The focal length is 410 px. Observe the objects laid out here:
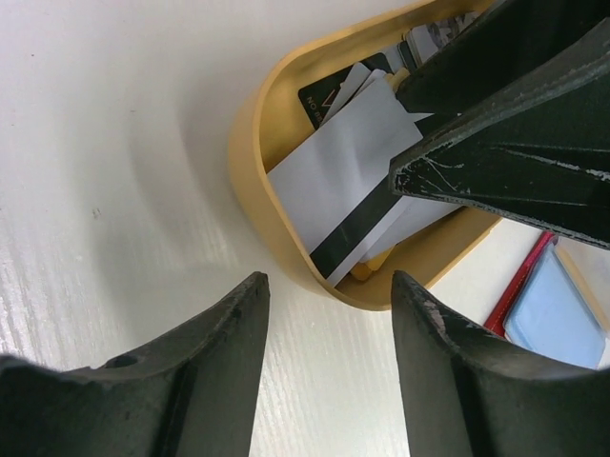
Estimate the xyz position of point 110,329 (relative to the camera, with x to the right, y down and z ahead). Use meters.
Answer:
(-0.069, 0.036, 0.152)

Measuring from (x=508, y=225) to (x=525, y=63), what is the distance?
0.362 feet

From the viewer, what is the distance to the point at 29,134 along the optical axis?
14.3cm

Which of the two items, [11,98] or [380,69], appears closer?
[11,98]

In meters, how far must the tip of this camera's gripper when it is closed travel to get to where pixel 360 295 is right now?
0.03

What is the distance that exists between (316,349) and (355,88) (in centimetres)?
12.1

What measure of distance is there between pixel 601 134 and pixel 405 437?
16.9cm

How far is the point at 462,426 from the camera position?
6.2 centimetres

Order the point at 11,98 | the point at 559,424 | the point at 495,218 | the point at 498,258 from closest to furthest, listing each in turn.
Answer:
1. the point at 559,424
2. the point at 11,98
3. the point at 495,218
4. the point at 498,258

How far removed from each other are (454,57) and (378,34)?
0.124 ft

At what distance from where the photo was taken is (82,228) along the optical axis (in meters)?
0.15

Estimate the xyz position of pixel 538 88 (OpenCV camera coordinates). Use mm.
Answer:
(64, -38, 107)

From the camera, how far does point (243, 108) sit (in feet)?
0.48

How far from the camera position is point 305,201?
0.17 m

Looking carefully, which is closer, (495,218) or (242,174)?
(242,174)

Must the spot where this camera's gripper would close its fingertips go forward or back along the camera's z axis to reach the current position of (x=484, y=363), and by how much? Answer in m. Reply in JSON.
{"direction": "back", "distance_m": 0.081}

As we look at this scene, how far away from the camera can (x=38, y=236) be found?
144 mm

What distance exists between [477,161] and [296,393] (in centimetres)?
12.4

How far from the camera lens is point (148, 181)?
0.16m

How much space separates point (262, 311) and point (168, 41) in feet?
0.36

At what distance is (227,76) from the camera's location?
0.17 metres

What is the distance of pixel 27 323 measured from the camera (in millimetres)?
142

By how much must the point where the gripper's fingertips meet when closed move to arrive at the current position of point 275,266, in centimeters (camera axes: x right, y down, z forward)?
(-2.1, -0.3, 3.1)

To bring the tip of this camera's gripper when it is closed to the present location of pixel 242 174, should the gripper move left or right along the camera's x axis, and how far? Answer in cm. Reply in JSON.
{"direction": "left", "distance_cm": 3.0}

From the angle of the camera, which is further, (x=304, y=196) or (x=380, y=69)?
(x=380, y=69)

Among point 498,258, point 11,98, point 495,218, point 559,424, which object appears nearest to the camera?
point 559,424

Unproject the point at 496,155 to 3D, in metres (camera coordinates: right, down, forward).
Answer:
(0.061, -0.023, 0.126)
